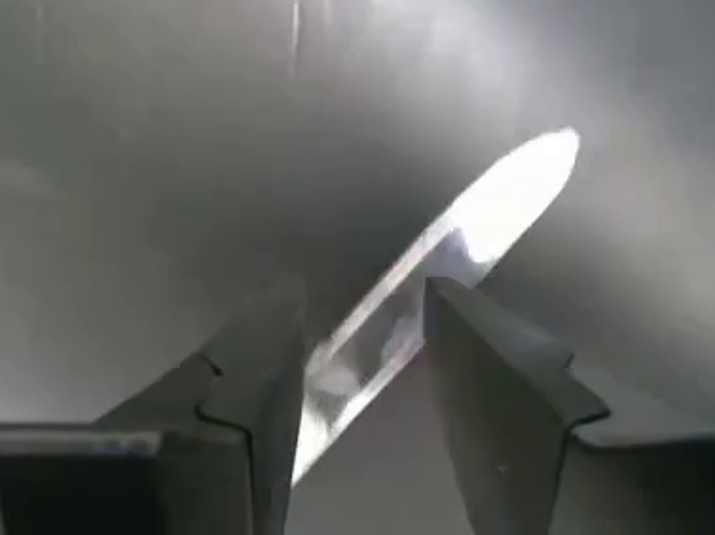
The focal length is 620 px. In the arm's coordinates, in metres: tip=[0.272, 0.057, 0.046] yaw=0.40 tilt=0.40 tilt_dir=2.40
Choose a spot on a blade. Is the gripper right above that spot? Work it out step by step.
Blade: at (522, 184)
Where the gripper would land: (384, 269)
Gap right in the image ≈ 0.033 m
Gap up in the image ≈ 0.022 m
Image right, in the arm's axes = (cos(yaw), sin(yaw)) = (cos(0.40), sin(0.40)) = (0.921, 0.389)
Image up, in the arm's axes = (-sin(yaw), cos(yaw)) = (-0.389, 0.921)
Move = gap right × image right + gap up × image up = 0.033 × (0.921, 0.389) + 0.022 × (-0.389, 0.921) = (0.022, 0.033) m
Goal = tip + move = (0.272, 0.057) + (0.022, 0.033) = (0.294, 0.090) m
Length of the move = √(0.022² + 0.033²) = 0.040 m
Lined up (within 0.02 m)? 0.040 ≥ 0.02, so no
